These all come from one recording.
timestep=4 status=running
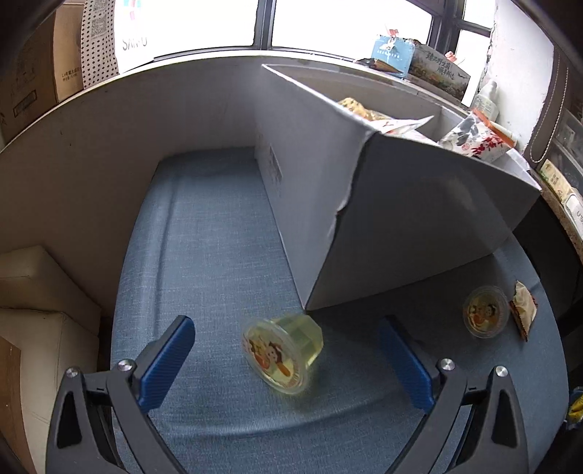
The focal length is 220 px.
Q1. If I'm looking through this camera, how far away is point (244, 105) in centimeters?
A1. 23.4 cm

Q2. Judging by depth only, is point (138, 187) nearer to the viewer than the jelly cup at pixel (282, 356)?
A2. no

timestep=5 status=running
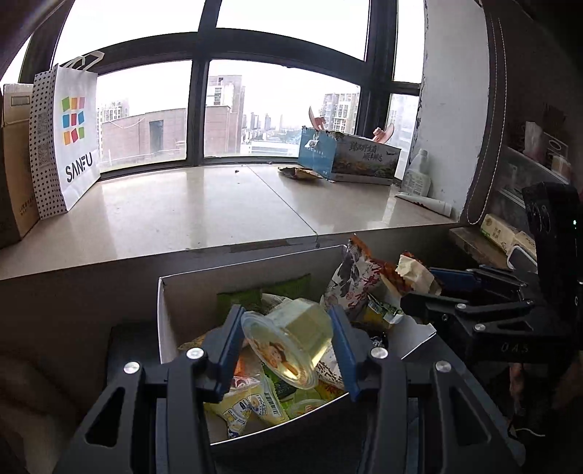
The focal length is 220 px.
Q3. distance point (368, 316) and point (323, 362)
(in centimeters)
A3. 10.1 cm

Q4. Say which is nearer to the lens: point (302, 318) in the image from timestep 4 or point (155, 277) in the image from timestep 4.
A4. point (302, 318) in the image from timestep 4

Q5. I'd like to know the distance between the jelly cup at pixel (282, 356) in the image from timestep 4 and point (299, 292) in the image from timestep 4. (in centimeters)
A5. 5.4 cm

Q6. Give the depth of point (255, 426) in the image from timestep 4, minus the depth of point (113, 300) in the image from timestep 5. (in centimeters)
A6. -17.2 cm

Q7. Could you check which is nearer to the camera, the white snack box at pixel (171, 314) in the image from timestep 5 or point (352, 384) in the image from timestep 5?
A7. point (352, 384) in the image from timestep 5

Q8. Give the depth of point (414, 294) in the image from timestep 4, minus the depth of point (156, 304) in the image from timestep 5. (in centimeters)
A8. -14.7 cm

